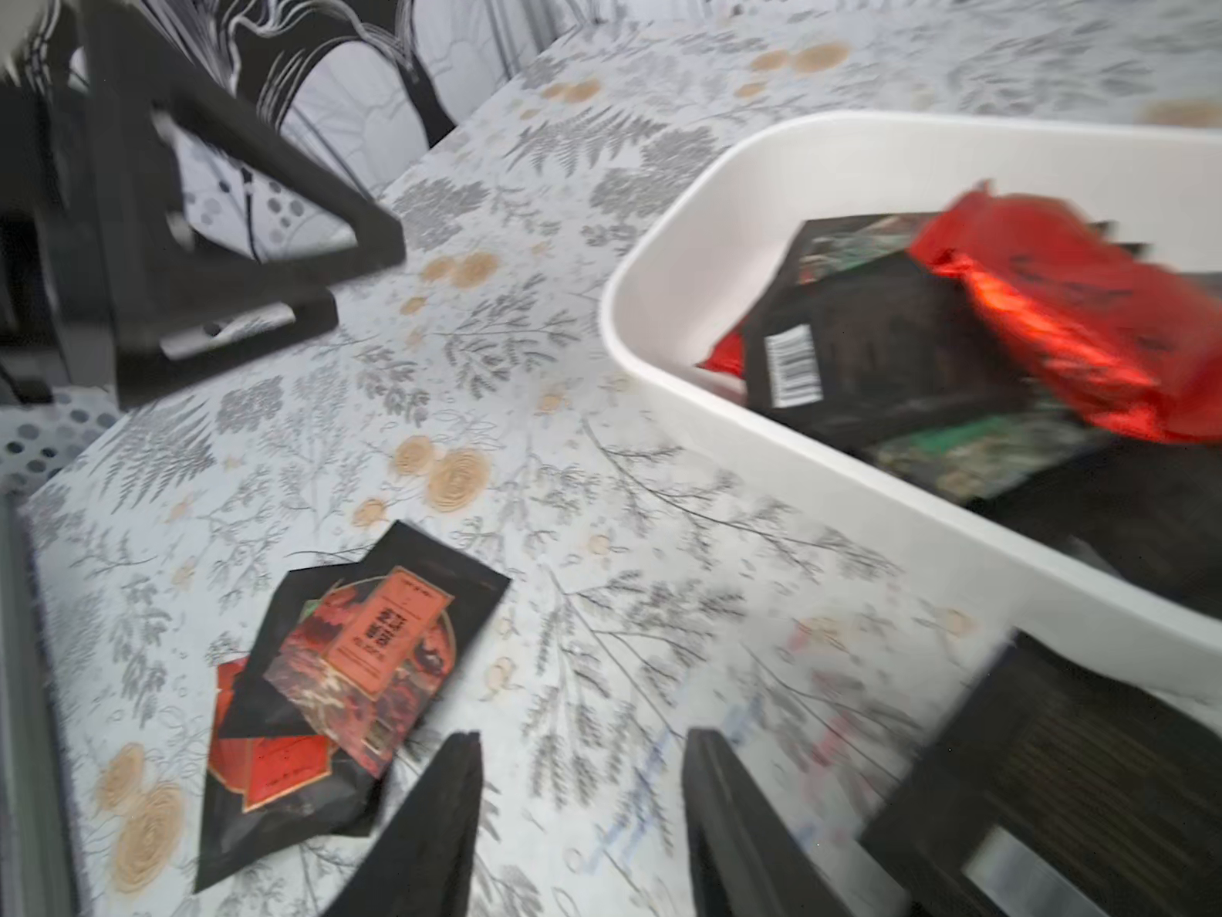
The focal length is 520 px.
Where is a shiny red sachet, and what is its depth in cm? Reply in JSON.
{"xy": [1126, 339], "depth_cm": 14.6}
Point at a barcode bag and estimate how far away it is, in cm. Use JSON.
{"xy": [1075, 808], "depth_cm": 13.8}
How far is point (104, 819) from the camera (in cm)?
24.8
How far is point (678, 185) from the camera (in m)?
0.367
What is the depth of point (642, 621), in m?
0.214
